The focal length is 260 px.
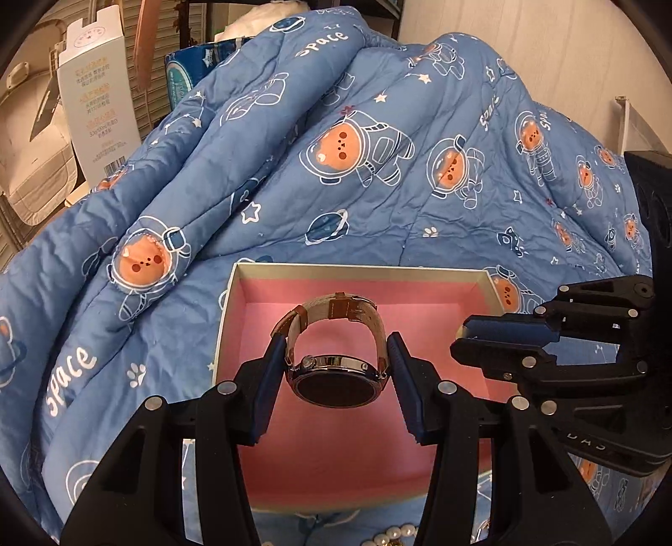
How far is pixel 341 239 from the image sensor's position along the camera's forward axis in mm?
258

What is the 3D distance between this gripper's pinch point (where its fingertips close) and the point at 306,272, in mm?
60

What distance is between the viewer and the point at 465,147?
261mm

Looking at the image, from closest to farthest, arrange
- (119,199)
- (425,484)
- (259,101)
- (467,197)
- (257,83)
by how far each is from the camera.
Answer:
(425,484) → (119,199) → (259,101) → (257,83) → (467,197)

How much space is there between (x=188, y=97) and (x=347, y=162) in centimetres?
21.8

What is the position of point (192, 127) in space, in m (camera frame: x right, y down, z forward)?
(-0.153, -0.154, 0.215)

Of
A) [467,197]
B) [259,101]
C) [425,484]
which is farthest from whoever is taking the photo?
[467,197]

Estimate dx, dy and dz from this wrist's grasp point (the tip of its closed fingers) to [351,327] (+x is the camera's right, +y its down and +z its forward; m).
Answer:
(0.013, 0.009, 0.067)

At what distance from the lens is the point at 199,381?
0.148 m

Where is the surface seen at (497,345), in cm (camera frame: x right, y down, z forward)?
(8.0, 3.7, 10.6)

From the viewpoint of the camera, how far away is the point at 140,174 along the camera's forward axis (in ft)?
0.554

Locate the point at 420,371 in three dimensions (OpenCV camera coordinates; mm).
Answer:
(32, 37, 88)

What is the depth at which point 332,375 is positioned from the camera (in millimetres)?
98

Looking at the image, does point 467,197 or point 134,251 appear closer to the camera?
point 134,251

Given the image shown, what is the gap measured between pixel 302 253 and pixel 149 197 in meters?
0.153

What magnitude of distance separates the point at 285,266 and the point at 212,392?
0.107 meters

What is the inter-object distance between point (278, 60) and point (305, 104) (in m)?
0.109

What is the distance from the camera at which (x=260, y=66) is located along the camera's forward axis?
23.0cm

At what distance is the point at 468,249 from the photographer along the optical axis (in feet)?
0.900

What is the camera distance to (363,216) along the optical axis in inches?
10.58

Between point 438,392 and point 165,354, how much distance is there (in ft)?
0.588

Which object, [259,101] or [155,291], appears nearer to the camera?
[155,291]

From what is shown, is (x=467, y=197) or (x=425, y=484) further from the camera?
(x=467, y=197)

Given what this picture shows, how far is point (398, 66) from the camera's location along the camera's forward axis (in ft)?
0.749

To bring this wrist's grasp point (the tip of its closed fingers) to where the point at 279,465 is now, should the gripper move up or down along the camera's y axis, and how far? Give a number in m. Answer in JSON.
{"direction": "down", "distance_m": 0.087}

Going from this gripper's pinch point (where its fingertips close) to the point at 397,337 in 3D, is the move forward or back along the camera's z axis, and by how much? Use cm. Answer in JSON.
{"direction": "back", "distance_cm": 1.8}

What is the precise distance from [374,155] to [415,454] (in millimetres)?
251
